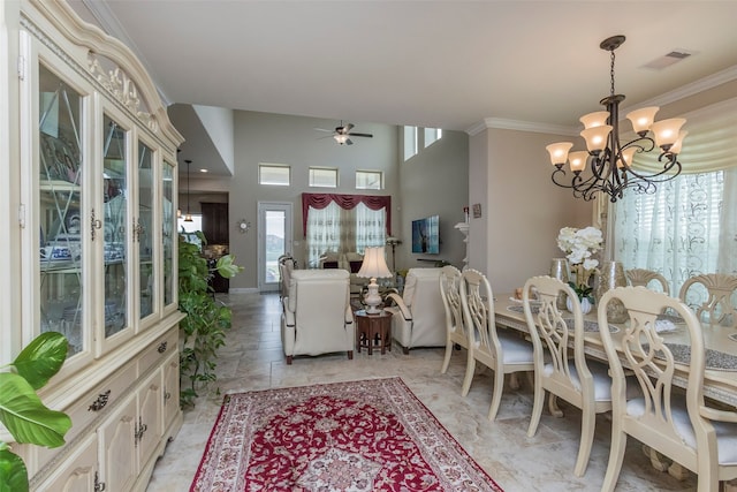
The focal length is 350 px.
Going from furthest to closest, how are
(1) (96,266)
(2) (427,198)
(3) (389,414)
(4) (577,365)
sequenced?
(2) (427,198) > (3) (389,414) > (4) (577,365) > (1) (96,266)

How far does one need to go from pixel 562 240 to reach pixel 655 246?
1767 millimetres

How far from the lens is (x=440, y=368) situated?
3.55 metres

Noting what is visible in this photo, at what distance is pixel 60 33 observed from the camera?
1104mm

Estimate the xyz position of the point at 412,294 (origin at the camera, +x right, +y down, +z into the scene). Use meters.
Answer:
(0.50, 0.55, 4.00)

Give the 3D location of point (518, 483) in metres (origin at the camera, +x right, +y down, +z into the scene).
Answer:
(0.79, 1.25, 1.86)

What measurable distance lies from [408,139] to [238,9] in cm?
747

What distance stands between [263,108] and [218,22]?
1.56 m

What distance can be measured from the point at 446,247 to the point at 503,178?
9.56 ft

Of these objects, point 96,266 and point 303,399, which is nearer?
point 96,266

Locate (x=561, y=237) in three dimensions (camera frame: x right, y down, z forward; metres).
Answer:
(1.41, -0.06, 2.57)

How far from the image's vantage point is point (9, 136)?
2.92ft

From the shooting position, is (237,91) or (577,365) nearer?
(577,365)

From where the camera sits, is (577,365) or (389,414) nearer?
(577,365)

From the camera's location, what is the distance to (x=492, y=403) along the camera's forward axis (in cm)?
257

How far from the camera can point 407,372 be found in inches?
134

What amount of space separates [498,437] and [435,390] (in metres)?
0.77

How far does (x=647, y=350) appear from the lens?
69.1 inches

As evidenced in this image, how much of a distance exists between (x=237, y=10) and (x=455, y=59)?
160 cm

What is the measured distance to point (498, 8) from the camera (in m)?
2.14

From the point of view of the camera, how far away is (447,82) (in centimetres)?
319

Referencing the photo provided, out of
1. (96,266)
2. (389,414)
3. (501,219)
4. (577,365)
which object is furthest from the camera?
(501,219)

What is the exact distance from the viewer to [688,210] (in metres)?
3.26
